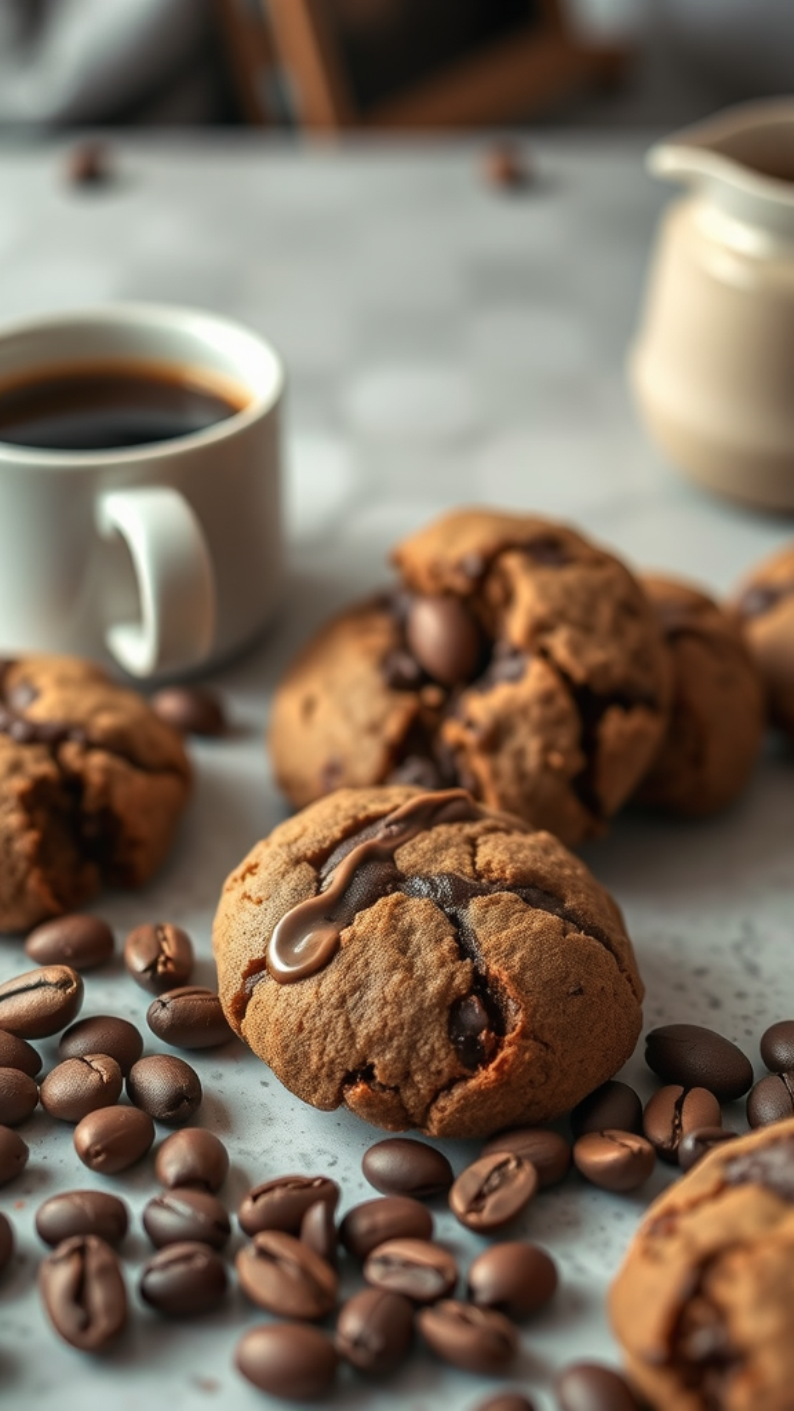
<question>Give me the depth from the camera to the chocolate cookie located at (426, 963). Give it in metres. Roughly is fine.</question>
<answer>0.30 m or so.</answer>
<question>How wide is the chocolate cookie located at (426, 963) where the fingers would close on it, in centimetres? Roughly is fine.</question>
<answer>About 5 cm, judging by the image.</answer>
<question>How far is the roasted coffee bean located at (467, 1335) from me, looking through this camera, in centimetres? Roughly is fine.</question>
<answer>About 28 cm from the camera.</answer>
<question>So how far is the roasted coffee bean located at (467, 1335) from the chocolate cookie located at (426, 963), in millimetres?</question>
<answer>About 48 mm.</answer>
